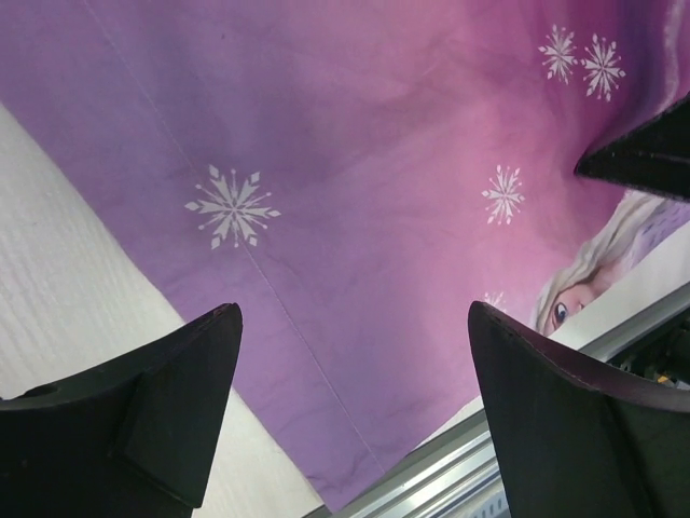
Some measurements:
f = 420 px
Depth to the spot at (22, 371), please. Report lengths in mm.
189

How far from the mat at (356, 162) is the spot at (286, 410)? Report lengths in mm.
158

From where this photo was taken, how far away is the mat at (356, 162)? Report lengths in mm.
229

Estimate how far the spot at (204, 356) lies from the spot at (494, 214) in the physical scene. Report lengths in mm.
230

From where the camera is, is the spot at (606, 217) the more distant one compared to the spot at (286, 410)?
yep

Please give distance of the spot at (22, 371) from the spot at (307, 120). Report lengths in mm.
177

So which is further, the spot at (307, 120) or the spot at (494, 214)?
spot at (494, 214)

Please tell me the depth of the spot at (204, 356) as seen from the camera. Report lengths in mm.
114

